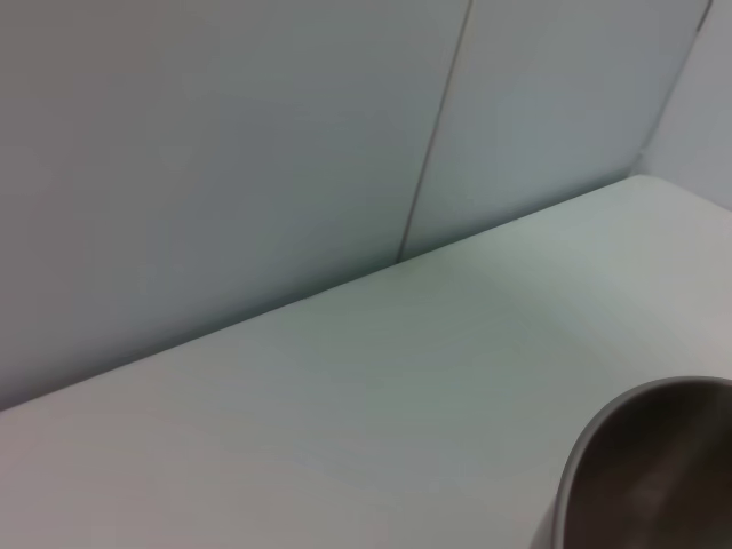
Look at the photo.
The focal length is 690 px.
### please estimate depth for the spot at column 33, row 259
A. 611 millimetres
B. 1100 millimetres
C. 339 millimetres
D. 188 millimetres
C

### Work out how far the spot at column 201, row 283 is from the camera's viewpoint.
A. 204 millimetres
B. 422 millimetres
B

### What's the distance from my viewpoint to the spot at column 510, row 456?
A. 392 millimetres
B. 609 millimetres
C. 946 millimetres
A

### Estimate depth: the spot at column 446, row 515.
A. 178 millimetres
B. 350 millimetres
B

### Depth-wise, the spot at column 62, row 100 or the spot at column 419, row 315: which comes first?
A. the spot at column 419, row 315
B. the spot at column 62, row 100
B

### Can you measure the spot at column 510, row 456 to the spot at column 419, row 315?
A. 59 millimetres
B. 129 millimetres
B

